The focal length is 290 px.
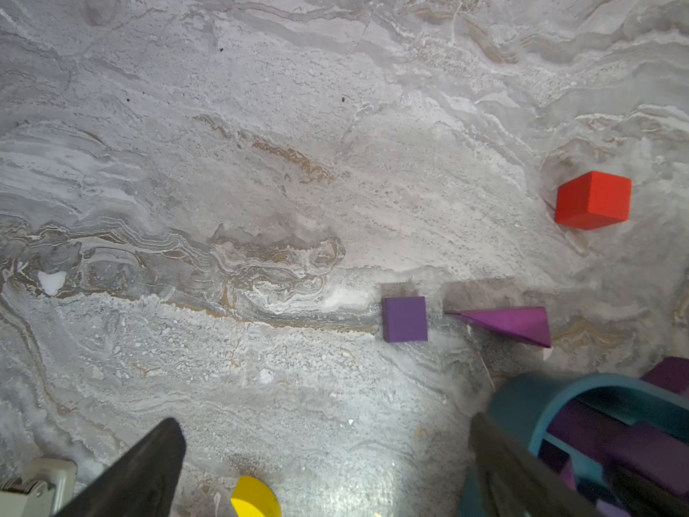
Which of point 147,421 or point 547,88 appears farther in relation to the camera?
point 547,88

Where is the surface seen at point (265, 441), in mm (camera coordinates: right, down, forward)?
(-58, 123, 203)

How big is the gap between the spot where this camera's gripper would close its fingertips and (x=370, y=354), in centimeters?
12.6

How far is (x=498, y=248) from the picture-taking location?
235mm

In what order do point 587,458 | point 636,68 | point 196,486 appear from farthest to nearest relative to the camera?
1. point 636,68
2. point 587,458
3. point 196,486

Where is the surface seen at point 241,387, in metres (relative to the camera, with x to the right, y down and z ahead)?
(-0.076, 0.088, 0.206)

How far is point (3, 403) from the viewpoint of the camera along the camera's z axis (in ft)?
0.629

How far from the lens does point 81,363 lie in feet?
0.654

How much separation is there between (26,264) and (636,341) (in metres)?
0.468

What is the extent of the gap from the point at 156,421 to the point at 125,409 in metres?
0.024

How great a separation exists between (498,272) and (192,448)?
0.258 meters

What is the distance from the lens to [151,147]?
0.734 feet

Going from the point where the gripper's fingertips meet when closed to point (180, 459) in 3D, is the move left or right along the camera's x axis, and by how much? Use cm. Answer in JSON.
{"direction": "left", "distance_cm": 4.6}

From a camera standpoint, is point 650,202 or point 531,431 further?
point 650,202

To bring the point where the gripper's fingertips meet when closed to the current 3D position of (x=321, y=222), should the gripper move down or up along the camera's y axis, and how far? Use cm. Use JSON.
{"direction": "up", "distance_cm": 7.8}

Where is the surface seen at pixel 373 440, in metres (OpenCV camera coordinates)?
(0.020, 0.123, 0.209)

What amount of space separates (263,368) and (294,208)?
0.116 m

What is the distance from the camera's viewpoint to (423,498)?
20.7cm

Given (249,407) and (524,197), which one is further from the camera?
(524,197)

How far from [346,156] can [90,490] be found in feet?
0.731

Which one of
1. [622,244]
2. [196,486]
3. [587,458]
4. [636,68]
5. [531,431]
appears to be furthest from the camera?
[636,68]

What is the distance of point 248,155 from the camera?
0.229 meters

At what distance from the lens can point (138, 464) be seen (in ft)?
0.228

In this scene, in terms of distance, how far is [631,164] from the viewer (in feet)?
0.829

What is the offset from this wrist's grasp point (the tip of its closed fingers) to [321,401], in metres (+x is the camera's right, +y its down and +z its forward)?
(-0.011, 0.046, 0.116)

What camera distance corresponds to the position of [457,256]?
232 millimetres

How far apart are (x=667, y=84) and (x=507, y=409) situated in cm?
29.0
